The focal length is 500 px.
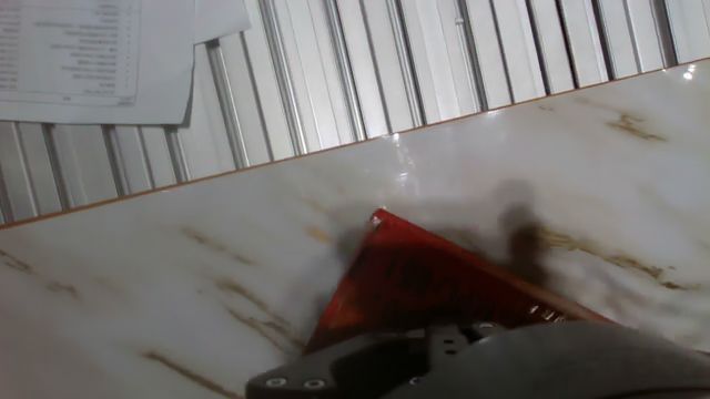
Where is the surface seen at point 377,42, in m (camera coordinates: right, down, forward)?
(0.011, -0.114, 0.361)

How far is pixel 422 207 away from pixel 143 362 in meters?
0.237

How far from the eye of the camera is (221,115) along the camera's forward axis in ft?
1.205

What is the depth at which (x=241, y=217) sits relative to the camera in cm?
36.8

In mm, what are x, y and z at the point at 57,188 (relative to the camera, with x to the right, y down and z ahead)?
(-226, -9, 373)

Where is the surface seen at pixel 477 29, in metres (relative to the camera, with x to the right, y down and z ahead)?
(0.082, -0.123, 0.358)

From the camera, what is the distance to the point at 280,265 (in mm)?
369

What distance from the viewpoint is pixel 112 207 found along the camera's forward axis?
37.0 cm

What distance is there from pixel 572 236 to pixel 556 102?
0.097m

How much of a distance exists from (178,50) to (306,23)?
0.310ft

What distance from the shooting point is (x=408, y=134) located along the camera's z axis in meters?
0.361

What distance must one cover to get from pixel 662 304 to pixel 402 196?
0.664ft

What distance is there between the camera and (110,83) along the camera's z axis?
36.5cm

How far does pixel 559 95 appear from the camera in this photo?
356 millimetres

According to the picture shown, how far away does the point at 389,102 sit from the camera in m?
0.363

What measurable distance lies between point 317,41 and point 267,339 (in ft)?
0.726

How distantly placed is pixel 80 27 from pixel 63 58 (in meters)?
0.026

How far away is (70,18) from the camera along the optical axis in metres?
0.364
